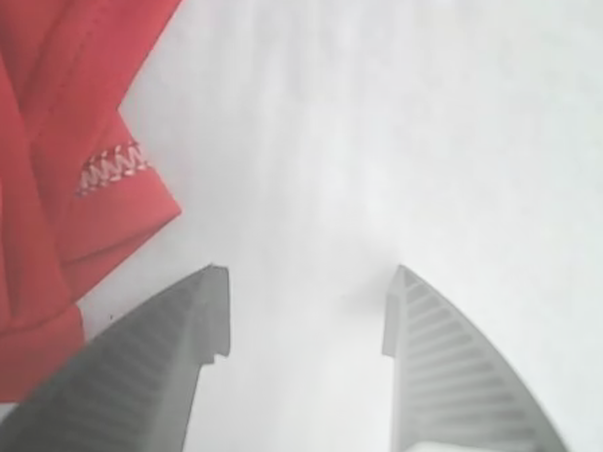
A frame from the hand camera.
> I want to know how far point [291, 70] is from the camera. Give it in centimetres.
roughly 12.1 cm
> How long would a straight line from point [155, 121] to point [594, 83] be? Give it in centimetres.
roughly 8.5 cm
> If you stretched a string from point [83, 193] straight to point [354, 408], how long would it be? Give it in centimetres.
roughly 7.1 cm
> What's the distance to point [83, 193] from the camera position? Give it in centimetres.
roughly 11.6 cm
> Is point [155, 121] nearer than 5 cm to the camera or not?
no
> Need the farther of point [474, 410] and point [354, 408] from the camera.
point [354, 408]
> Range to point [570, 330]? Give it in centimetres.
roughly 12.3 cm
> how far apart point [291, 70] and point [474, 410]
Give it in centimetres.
roughly 7.1 cm
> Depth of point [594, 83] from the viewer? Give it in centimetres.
roughly 11.5 cm
